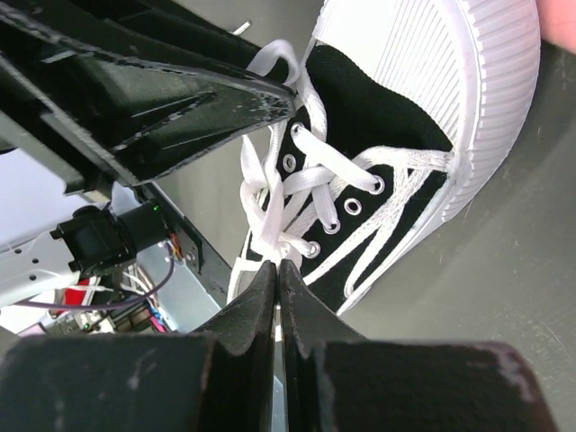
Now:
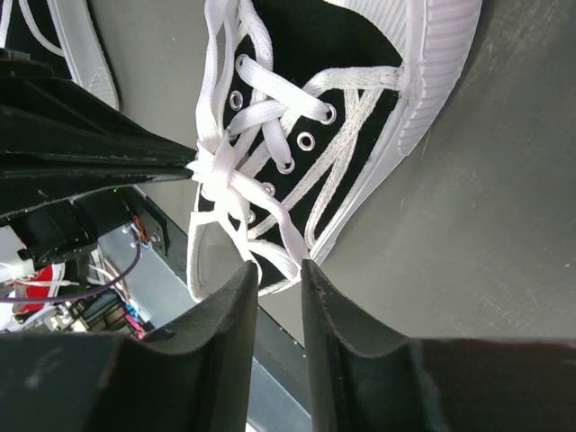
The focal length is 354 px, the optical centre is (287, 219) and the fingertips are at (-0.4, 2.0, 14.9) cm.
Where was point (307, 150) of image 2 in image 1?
[353, 214]
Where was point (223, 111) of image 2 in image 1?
[275, 170]
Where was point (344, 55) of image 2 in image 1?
[396, 135]
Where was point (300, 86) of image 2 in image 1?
[351, 158]
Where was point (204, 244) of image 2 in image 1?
[245, 281]
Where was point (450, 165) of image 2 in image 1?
[492, 232]
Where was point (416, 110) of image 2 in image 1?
[462, 187]
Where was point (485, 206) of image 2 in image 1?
[526, 274]
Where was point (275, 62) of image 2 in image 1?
[329, 134]
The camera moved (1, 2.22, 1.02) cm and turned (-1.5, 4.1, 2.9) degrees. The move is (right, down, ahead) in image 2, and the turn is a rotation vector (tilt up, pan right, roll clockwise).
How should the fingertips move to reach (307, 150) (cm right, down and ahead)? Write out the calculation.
Match in image 1: (353, 214)
Lens distortion: small
Corrected for the turn = (353, 214) rotated by (1.5, -4.1, -2.9) degrees = (327, 202)
Disparity in y = 202 - 150 = 52 px
Pixels from centre = 202 - 219 = -17 px
Depth = (focal length * move down - pixels from centre * move ahead) / disparity = (354 * 2.22 - (-17) * 1.02) / 52 = (785.88 - (-17.34)) / 52 = 803.22 / 52 = 15.4 cm
Right of the camera = (x - centre x) * depth / focal length = (307 - 287) * 15.4 / 354 = 0.9 cm
Down from the camera = (y - centre y) * depth / focal length = (150 - 219) * 15.4 / 354 = -3.0 cm
From the fingertips = (right, down, depth) - fingertips = (0.9, -3.0, 15.4) - (-0.4, 2.0, 14.9) = (1.3, -5.0, 0.5) cm
Would closing now pinch that exact spot? no
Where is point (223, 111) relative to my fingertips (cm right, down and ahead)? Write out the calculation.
Match in image 1: (275, 170)
Lens distortion: small
Corrected for the turn = (275, 170) rotated by (1.5, -4.1, -2.9) degrees = (247, 162)
Disparity in y = 162 - 111 = 51 px
Pixels from centre = 162 - 219 = -57 px
Depth = (focal length * move down - pixels from centre * move ahead) / disparity = (354 * 2.22 - (-57) * 1.02) / 51 = (785.88 - (-58.14)) / 51 = 844.02 / 51 = 16.5 cm
Right of the camera = (x - centre x) * depth / focal length = (223 - 287) * 16.5 / 354 = -3.0 cm
Down from the camera = (y - centre y) * depth / focal length = (111 - 219) * 16.5 / 354 = -5.0 cm
From the fingertips = (right, down, depth) - fingertips = (-3.0, -5.0, 16.5) - (-0.4, 2.0, 14.9) = (-2.6, -7.0, 1.6) cm
Would closing now pinch that exact spot? no
